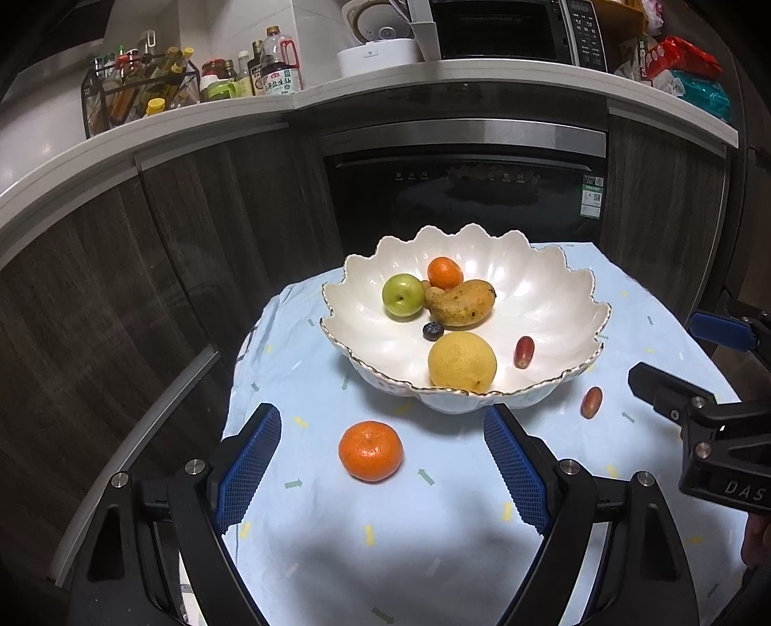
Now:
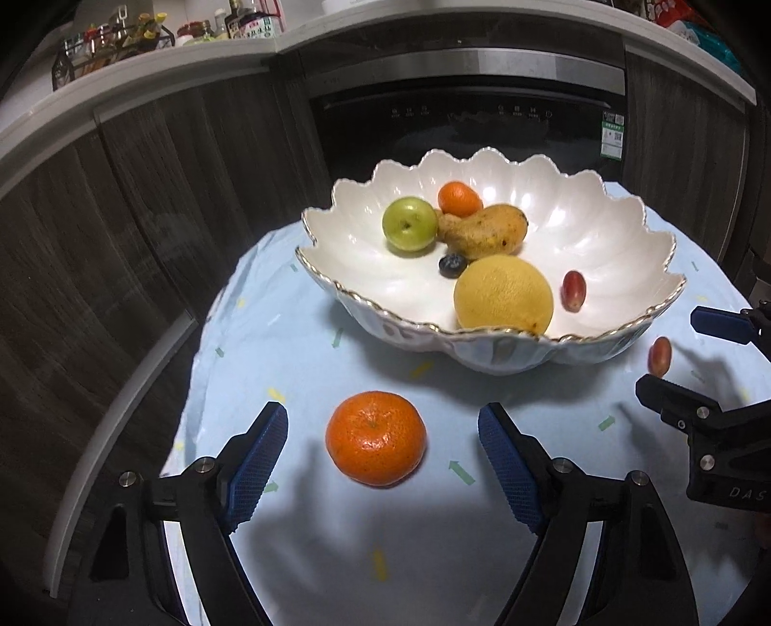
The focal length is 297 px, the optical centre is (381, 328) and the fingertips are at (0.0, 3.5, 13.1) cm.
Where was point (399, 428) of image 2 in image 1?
[385, 444]
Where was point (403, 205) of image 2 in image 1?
[398, 282]
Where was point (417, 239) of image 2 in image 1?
[408, 308]
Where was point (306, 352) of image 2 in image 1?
[322, 391]
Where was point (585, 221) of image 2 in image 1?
[545, 292]
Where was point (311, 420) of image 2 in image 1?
[326, 440]
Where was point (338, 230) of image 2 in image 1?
[348, 299]
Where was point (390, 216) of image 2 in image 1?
[387, 290]
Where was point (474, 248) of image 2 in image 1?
[450, 318]
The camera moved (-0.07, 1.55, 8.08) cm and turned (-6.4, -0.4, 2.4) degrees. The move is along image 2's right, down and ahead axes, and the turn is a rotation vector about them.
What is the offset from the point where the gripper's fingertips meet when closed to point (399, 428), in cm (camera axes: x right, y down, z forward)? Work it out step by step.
In image 1: (385, 444)
Lens distortion: too large to triangulate
Depth by eye ≈ 12.0 cm
Right of the camera ≈ 0.7 cm
Down from the camera ≈ 4.2 cm
From the fingertips = (right, down, depth) - fingertips = (0.7, 4.2, 12.0) - (0.0, 3.5, 13.1) = (0.7, 0.7, -1.1) cm
If I closed now, would that point be between the fingertips? yes
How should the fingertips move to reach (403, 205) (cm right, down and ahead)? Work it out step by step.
In image 1: (398, 282)
Lens distortion: too large to triangulate
Depth by eye ≈ 22.8 cm
Right of the camera ≈ 1.8 cm
Down from the camera ≈ -10.0 cm
From the fingertips = (right, down, depth) - fingertips = (1.8, -10.0, 22.8) - (0.0, 3.5, 13.1) = (1.8, -13.5, 9.7) cm
If I closed now, would that point be between the fingertips? no
